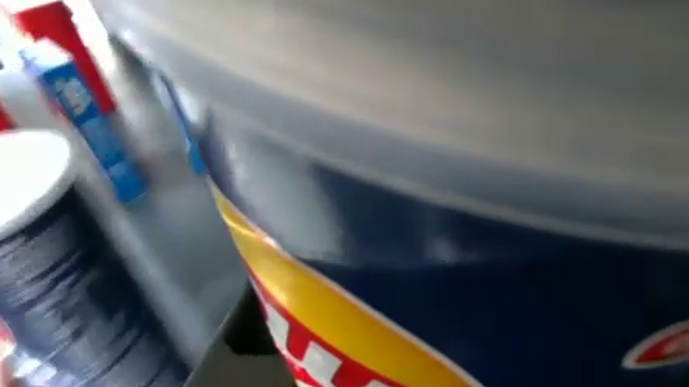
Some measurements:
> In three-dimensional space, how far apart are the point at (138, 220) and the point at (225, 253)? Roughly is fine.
Looks like 5 inches.
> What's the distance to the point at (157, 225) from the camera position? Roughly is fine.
About 21 inches.
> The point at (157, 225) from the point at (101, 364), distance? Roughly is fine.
Just about 13 inches.
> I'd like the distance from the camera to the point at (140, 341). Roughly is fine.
It's about 9 inches away.
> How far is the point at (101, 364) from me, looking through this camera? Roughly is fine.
I'd estimate 8 inches.
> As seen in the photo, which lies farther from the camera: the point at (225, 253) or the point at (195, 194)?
My answer is the point at (195, 194).
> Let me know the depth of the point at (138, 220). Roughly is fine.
Looks like 21 inches.
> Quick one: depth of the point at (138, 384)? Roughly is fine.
About 9 inches from the camera.
